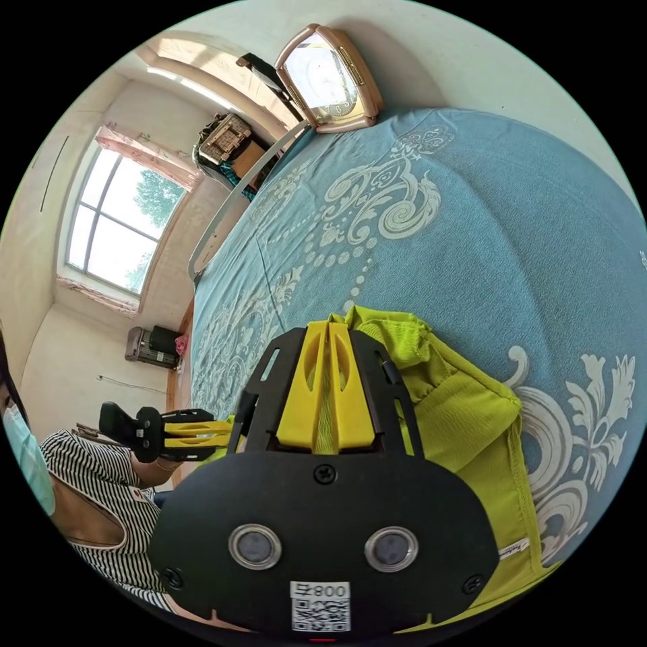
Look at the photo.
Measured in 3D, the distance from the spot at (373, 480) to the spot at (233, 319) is 0.489 m.
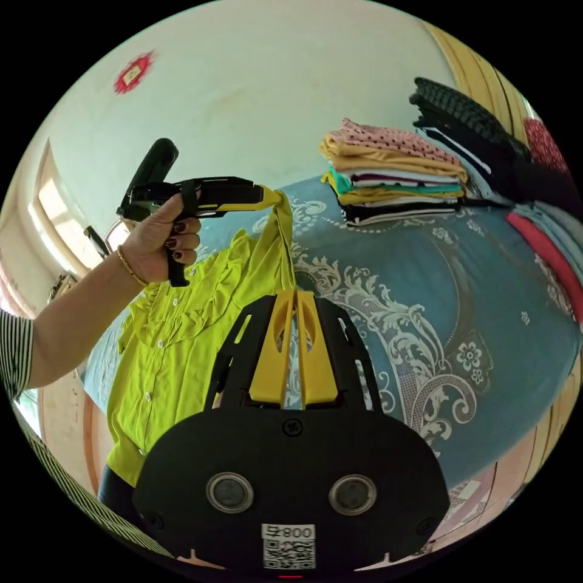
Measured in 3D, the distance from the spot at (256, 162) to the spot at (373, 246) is 0.760 m.
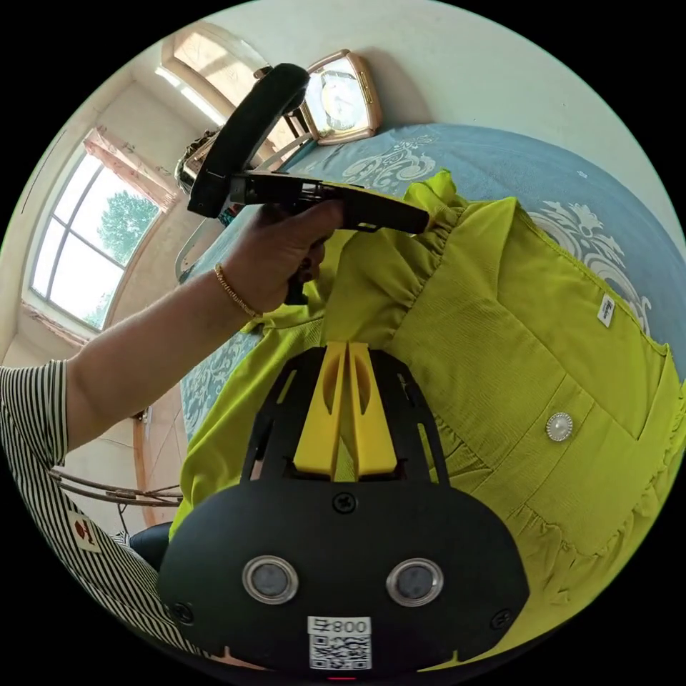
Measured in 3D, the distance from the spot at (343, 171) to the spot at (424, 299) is 0.525 m.
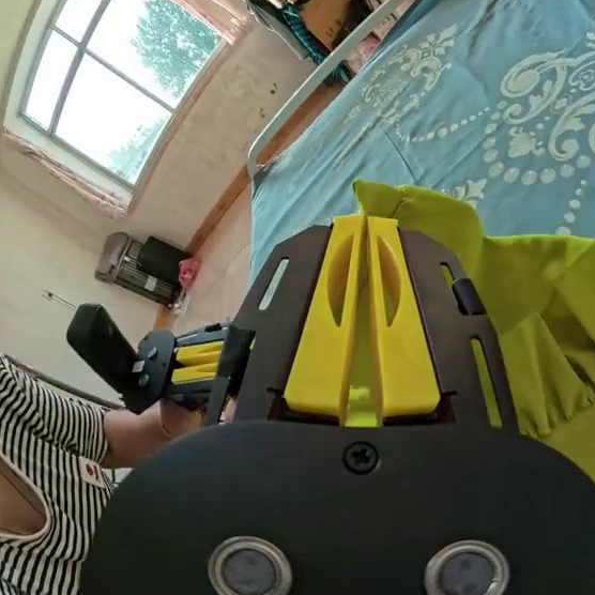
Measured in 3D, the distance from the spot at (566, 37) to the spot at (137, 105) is 4.198 m.
